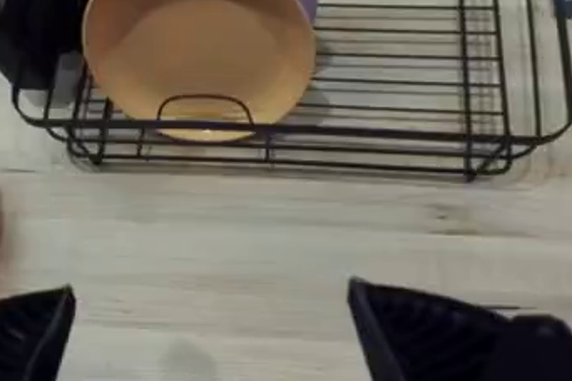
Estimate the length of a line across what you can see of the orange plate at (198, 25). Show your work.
True size ~ 17.0 cm
Opposite edges: (84, 30), (313, 38)
Size in the image = sqrt((313 - 84)**2 + (38 - 30)**2) = 229 px
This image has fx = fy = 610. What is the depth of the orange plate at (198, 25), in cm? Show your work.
Depth = focal length * true size / size in the image = 610 * 17.0 / 229 = 45.3 cm
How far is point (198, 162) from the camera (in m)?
0.54
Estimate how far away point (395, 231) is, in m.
0.49
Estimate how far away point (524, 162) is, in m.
0.50
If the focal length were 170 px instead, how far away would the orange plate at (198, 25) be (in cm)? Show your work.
Depth = focal length * true size / size in the image = 170 * 17.0 / 229 = 12.6 cm
